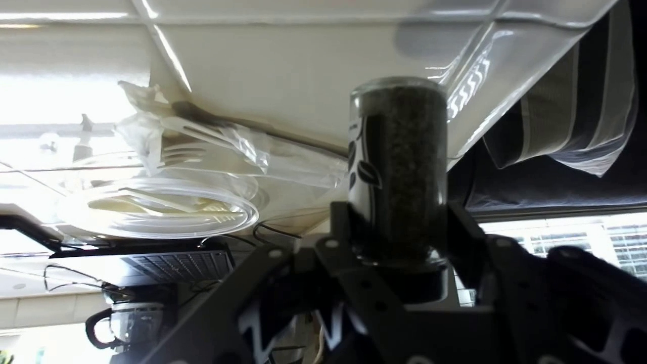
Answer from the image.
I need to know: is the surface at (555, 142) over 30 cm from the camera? yes
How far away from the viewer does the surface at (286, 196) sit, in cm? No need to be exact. 39 cm or so.
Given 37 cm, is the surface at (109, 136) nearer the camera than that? yes
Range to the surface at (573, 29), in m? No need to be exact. Approximately 0.18 m.
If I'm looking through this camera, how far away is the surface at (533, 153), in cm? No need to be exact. 59 cm.
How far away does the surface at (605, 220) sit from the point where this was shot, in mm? That's 1308 mm.
